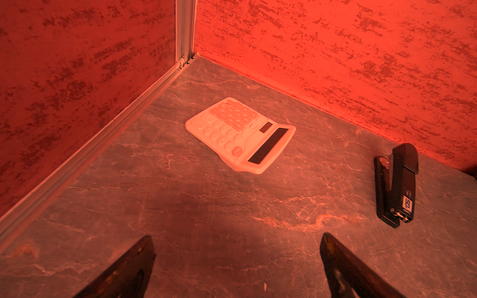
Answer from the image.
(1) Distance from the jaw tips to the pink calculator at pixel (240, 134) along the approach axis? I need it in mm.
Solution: 178
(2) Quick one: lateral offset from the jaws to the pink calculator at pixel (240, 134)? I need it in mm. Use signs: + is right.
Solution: 5
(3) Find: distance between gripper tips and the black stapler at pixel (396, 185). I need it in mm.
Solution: 320
